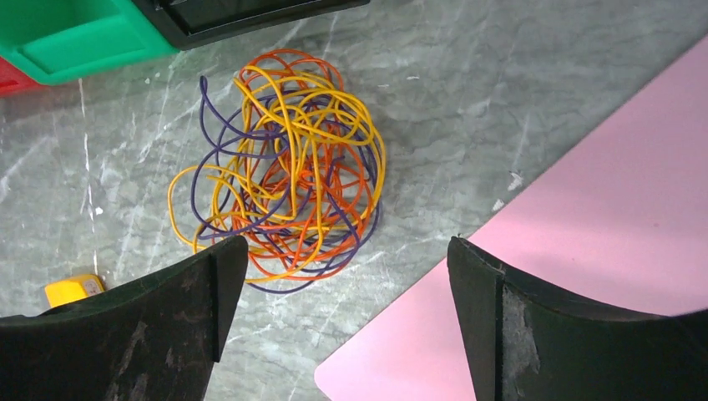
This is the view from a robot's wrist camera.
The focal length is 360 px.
Tell me how far into the scene the black bin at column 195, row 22 sits, measured from the camera. In mm, please. Leave out the unit.
196

Along the approach vector, what's the offset from the TCP to the yellow block, in mm? Leave out the unit.
53

For alignment with the yellow block, would you move the gripper left or right?
left

Left/right offset of the black bin with respect to the end effector, in mm? Leave out the unit. Use signs: + is left.
+85

